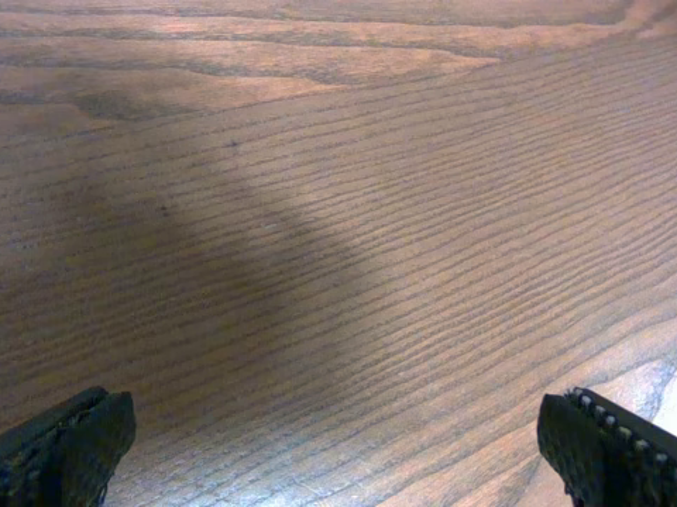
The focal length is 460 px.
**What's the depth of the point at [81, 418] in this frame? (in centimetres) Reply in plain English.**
The range from the camera to the point at [81, 418] is 7.8 cm.

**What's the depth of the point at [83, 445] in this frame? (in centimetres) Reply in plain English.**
The range from the camera to the point at [83, 445] is 7.6 cm.

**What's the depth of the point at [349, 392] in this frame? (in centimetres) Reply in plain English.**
The range from the camera to the point at [349, 392] is 16.8 cm.

